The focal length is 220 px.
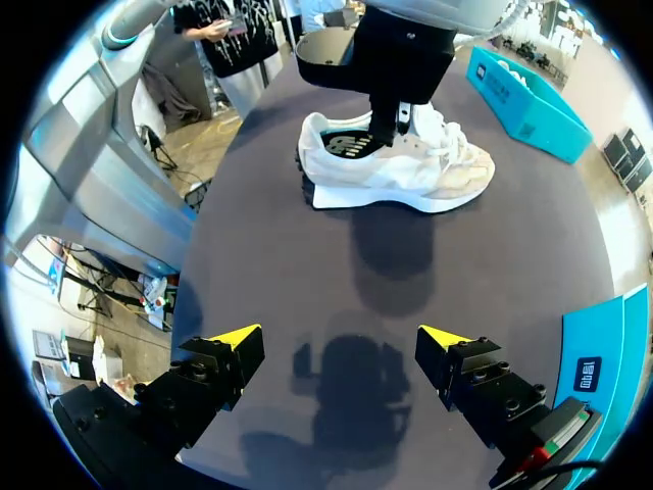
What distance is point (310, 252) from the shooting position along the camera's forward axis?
0.910 feet

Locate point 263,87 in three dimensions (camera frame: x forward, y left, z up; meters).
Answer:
(0.825, 0.403, 0.856)

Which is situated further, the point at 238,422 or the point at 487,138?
the point at 487,138

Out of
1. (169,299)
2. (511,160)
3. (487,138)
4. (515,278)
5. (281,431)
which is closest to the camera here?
(281,431)

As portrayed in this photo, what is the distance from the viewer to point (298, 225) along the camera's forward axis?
0.294 meters

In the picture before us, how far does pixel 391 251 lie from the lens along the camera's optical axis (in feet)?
0.880

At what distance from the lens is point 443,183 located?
24.2 centimetres

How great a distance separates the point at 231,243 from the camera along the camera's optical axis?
0.293 metres

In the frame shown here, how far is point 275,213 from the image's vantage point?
304 mm

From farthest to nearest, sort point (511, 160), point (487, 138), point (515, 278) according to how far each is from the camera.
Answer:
1. point (487, 138)
2. point (511, 160)
3. point (515, 278)

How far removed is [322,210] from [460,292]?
217 millimetres

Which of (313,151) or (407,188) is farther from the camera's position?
(407,188)

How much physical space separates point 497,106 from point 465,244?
1.477ft

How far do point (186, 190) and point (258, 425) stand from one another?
1.837 metres

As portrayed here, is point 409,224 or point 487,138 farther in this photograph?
point 487,138

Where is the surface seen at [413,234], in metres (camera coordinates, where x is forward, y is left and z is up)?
(0.274, -0.097, 0.023)

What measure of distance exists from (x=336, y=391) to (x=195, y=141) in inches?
98.69

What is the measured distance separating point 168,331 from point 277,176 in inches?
35.15

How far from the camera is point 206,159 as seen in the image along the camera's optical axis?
1505mm

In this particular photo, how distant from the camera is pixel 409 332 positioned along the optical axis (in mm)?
231

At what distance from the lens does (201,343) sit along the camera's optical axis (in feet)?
0.239

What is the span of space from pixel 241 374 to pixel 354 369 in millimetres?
174

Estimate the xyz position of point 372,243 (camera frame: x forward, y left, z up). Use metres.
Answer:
(0.274, -0.041, 0.010)
